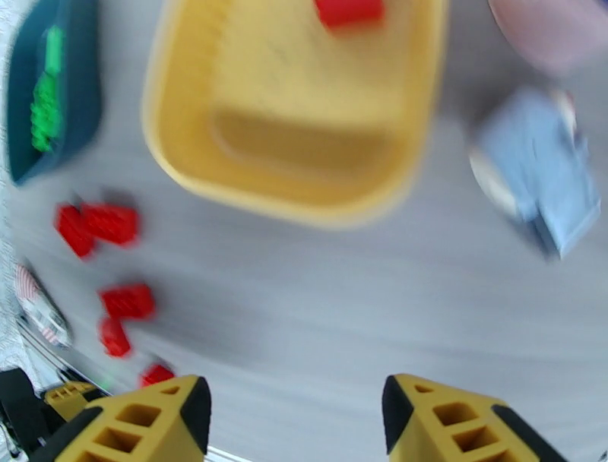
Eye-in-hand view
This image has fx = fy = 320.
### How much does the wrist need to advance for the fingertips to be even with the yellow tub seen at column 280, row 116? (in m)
About 0.169m along the axis.

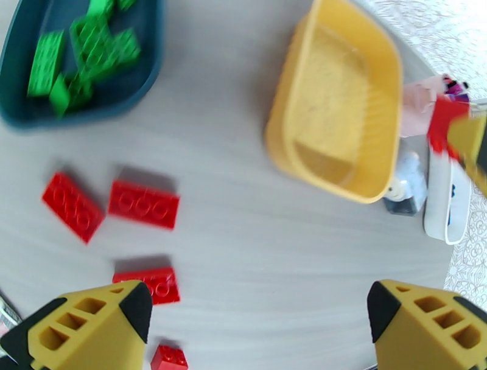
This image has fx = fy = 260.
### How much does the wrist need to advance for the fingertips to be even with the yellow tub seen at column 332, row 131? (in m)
About 0.251m along the axis.

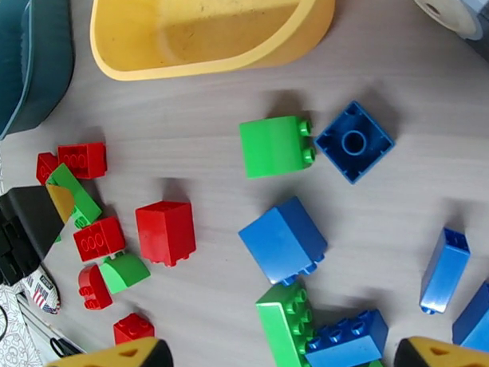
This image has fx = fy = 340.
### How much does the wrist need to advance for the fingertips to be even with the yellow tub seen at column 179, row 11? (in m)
About 0.197m along the axis.

